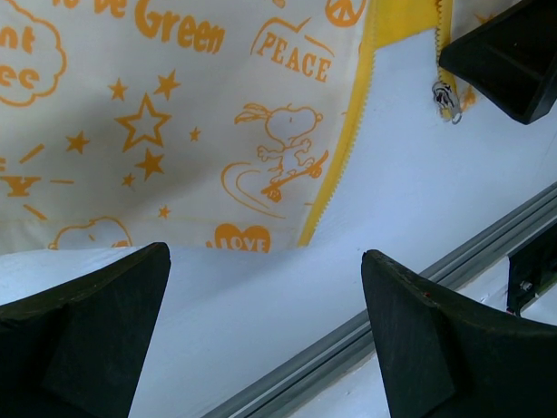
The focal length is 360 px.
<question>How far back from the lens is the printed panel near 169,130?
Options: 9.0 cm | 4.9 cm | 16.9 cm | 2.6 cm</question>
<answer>16.9 cm</answer>
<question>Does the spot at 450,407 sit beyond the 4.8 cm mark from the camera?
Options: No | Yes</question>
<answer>Yes</answer>
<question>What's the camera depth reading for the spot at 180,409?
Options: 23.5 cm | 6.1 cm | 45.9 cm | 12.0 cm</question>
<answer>23.5 cm</answer>
